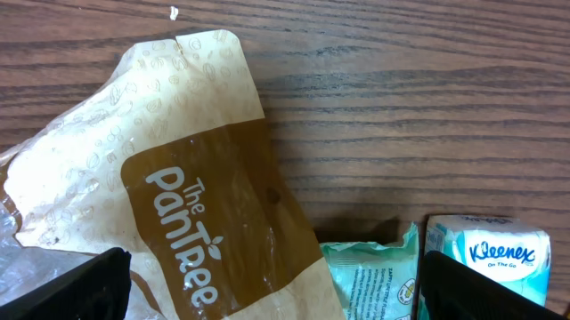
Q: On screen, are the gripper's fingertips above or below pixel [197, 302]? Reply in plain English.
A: In the camera image, the gripper's fingertips are above pixel [197, 302].
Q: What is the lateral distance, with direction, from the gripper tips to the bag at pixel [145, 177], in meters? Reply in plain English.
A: The lateral offset of the bag at pixel [145, 177] from the gripper fingertips is 0.051 m to the left.
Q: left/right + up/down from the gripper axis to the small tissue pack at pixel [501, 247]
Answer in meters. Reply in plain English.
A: To center the small tissue pack at pixel [501, 247] on the tool axis, the gripper moves 0.104 m to the right and 0.024 m down.
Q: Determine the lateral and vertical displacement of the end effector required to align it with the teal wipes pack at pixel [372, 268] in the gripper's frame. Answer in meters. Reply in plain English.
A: To center the teal wipes pack at pixel [372, 268] on the tool axis, the gripper moves 0.041 m to the right and 0.028 m down.
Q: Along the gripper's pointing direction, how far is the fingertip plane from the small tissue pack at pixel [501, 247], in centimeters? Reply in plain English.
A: Only counting the approach direction, the small tissue pack at pixel [501, 247] is forward of the fingertip plane by 3.5 cm.
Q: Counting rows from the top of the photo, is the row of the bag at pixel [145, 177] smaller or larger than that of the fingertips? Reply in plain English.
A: The row number is smaller for the bag at pixel [145, 177].
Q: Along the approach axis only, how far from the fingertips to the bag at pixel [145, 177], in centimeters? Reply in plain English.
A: Along the gripper's pointing direction, the bag at pixel [145, 177] lies ahead of the fingertips by 2.2 cm.
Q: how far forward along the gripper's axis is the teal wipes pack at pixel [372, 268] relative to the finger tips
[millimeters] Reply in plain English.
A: The axial distance from the jaws to the teal wipes pack at pixel [372, 268] is 26 mm.
